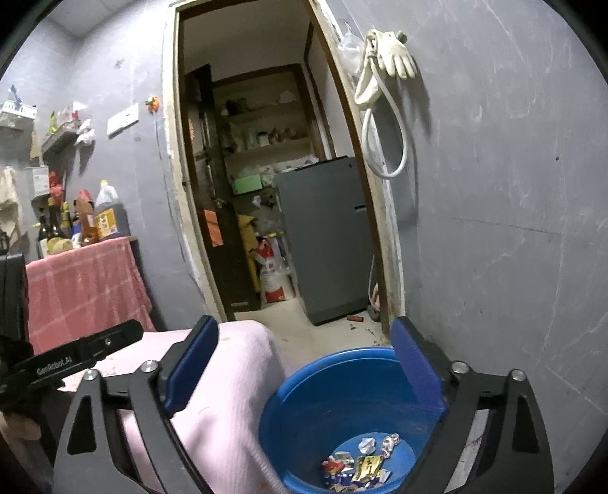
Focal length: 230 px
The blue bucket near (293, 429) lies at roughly thirteen inches from the camera.
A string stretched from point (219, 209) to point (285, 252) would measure twenty-two inches.
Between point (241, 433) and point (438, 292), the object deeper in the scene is point (438, 292).
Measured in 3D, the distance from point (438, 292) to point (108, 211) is forty-nine inches.
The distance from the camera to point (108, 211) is twenty-five inches.
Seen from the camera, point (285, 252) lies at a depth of sixty-seven inches.
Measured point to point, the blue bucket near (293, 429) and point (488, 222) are twenty-five inches apart.
